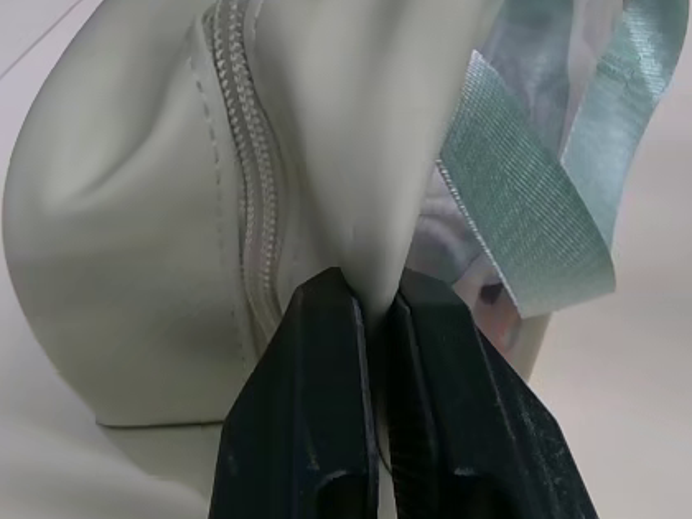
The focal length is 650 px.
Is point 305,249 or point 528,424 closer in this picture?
point 528,424

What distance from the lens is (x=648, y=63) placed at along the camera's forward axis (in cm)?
20.5

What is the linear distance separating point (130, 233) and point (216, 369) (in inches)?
1.20

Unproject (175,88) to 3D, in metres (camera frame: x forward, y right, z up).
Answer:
(0.103, -0.027, 0.028)

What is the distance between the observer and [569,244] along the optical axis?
134 millimetres

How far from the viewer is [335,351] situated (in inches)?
2.77

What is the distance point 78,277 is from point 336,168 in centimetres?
5.3

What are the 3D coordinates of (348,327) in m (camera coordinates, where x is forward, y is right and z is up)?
(0.074, 0.000, -0.008)

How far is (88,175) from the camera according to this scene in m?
0.104

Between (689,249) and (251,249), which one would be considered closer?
(251,249)

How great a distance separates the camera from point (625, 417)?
0.212m

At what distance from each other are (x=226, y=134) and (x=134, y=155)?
0.052ft

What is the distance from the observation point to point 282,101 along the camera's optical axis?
0.093 m

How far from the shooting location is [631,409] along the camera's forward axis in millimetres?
213

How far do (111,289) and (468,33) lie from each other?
0.072 meters

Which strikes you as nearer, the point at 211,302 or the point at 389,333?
the point at 389,333

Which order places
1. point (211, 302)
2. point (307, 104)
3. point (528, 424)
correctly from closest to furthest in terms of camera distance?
point (528, 424)
point (307, 104)
point (211, 302)

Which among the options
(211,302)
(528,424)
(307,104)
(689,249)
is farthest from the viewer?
(689,249)

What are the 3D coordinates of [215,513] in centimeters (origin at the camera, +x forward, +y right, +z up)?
(6.0, -1.2, -2.3)

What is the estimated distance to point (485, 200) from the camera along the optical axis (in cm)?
11.7

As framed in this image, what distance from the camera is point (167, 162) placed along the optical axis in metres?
0.102

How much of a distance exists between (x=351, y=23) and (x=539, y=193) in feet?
0.168

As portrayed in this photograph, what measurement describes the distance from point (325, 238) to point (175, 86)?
0.121 ft
